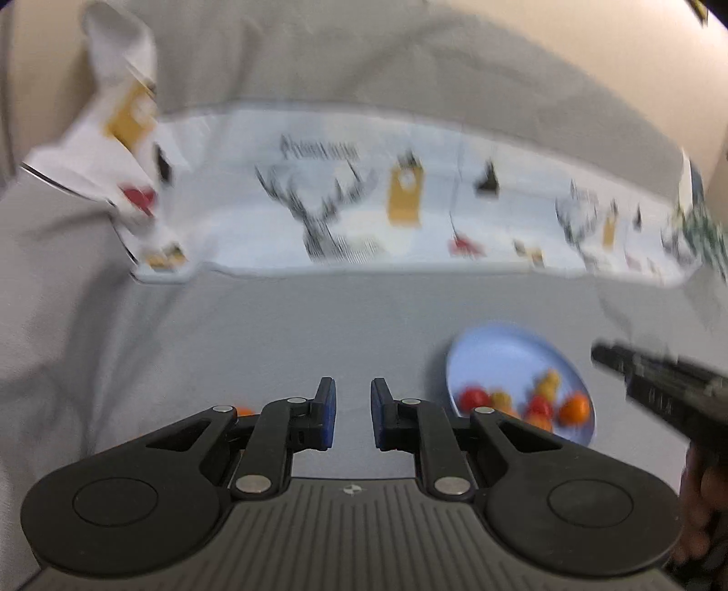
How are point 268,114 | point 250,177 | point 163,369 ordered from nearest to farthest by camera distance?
point 163,369 → point 268,114 → point 250,177

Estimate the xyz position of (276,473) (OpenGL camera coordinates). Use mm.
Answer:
(-16, -35, -63)

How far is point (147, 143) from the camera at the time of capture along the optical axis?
12.81 inches

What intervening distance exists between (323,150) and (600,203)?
69.9cm

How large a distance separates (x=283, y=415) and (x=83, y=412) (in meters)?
0.261

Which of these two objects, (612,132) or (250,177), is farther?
(612,132)

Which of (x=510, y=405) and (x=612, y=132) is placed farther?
(x=612, y=132)

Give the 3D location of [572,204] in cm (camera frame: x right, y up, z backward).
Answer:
(51.1, 23.7, -65.1)

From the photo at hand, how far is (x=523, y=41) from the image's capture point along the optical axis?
45.4cm

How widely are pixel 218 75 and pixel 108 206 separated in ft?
0.884

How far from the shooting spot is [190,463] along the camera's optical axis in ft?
0.203

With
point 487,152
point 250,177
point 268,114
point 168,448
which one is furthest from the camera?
point 487,152

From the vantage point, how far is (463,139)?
21.08 inches

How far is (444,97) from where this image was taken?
19.24 inches

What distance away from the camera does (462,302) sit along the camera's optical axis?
458mm

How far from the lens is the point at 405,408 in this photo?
0.112 meters

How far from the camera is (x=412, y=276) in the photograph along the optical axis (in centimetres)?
48.1

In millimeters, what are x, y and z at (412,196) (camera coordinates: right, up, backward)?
(102, 193, -572)

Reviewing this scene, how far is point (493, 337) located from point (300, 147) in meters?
0.392

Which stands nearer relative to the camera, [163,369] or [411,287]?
[163,369]

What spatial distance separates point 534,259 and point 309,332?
17.87 inches

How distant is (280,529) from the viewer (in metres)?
0.046

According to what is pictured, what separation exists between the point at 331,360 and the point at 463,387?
0.463 ft
